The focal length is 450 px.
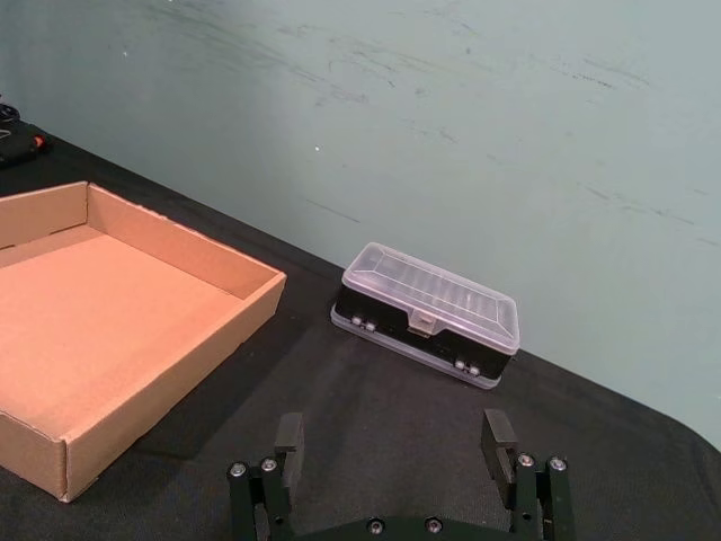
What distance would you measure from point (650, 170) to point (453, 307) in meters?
0.405

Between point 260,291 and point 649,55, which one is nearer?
point 260,291

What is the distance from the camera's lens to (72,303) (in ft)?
1.005

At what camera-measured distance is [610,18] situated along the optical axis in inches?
21.25

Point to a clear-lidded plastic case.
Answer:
(428, 310)

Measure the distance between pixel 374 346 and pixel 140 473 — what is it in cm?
20.3

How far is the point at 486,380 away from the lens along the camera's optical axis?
1.210 ft

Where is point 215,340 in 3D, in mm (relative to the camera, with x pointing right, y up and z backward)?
(-89, -43, -274)

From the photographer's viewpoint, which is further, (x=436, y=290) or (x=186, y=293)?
(x=436, y=290)

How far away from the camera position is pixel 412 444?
0.975ft

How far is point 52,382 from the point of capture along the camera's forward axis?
24.9 cm

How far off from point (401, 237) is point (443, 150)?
154mm

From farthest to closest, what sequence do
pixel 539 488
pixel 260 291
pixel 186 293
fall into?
pixel 186 293
pixel 260 291
pixel 539 488

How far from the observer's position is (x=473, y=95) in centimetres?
62.2

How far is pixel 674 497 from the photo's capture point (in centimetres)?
33.8

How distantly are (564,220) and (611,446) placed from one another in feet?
1.184

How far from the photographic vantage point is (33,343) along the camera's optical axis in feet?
0.876

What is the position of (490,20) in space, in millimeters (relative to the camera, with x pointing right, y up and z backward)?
(174, 332, -583)
